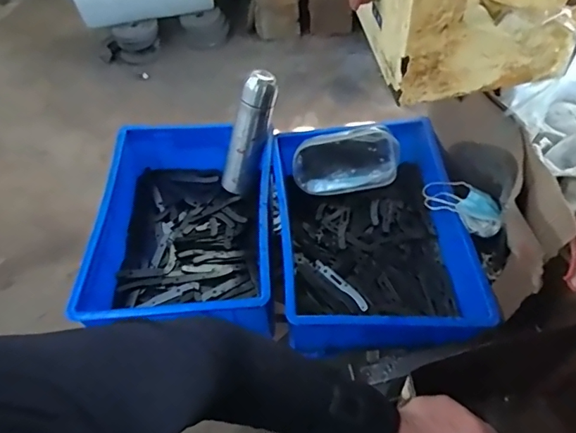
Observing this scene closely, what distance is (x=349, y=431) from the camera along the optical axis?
420 millimetres

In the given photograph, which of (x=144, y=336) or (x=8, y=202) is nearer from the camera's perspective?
(x=144, y=336)

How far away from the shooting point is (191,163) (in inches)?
38.03

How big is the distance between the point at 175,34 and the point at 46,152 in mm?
841

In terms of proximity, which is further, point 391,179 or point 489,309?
point 391,179

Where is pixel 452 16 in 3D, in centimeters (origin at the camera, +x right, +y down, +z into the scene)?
(15.6, -18.9, 44.3)

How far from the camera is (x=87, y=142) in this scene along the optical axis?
6.251 feet

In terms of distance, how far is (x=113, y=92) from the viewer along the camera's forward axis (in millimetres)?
1972

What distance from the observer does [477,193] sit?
2.396 ft

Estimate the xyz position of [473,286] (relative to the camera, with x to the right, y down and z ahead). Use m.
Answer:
(0.276, 0.104, 0.695)

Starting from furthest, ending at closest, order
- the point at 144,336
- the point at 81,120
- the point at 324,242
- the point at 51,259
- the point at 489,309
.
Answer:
the point at 81,120 → the point at 51,259 → the point at 324,242 → the point at 489,309 → the point at 144,336

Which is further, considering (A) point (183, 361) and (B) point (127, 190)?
(B) point (127, 190)

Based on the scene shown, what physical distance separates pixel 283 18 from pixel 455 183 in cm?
165.3

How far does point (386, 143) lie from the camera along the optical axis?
851 millimetres

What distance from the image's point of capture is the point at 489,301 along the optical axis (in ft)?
2.181

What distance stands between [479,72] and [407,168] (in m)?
0.412

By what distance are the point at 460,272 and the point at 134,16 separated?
76.97 inches

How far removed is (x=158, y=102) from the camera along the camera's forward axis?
6.833 ft

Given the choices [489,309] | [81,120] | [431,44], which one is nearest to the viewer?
[431,44]

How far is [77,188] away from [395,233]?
142.2 centimetres

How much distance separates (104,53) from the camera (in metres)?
2.194

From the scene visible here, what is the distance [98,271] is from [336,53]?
1.623 m

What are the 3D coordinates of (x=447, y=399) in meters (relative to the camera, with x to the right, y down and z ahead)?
(0.168, 0.193, 0.492)
